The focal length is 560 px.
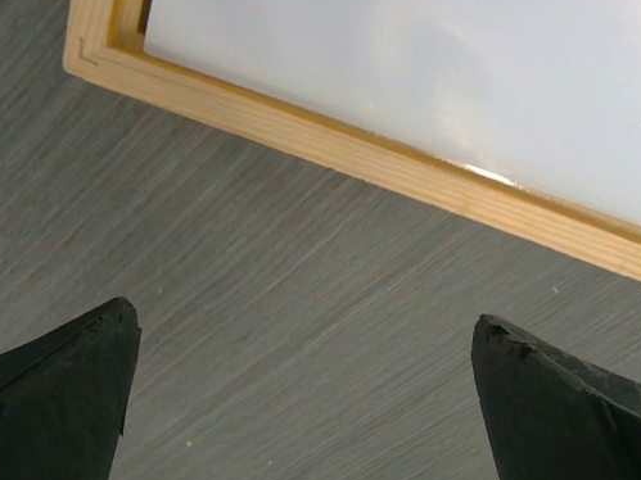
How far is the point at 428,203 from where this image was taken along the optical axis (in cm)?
22.7

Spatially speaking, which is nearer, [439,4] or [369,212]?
[439,4]

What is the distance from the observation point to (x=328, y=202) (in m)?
0.239

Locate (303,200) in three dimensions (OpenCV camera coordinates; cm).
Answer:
(-0.7, -1.7, 23.9)

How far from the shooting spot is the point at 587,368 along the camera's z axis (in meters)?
0.101

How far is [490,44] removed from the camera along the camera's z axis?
0.693ft

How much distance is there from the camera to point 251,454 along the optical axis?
0.300 metres

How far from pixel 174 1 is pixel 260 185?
0.254ft

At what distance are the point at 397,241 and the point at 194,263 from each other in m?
0.092

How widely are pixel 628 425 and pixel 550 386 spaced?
0.024 metres

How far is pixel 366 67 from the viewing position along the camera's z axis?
0.215 meters

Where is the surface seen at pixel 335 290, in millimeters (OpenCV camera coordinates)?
(7, 23, 257)

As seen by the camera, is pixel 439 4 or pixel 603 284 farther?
pixel 603 284

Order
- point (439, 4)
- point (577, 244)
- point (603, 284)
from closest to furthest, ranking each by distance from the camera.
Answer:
point (439, 4)
point (577, 244)
point (603, 284)

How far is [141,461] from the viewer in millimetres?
304

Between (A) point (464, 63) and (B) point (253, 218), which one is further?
(B) point (253, 218)

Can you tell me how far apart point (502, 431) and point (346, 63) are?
0.148 meters

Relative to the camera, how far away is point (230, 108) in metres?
0.213

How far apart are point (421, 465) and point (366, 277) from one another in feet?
0.396

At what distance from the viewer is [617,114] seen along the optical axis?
221mm

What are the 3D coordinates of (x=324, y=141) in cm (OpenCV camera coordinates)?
(0.2, -3.8, 21.7)

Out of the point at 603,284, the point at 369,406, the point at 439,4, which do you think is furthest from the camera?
the point at 369,406

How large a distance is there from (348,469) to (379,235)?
0.463 feet
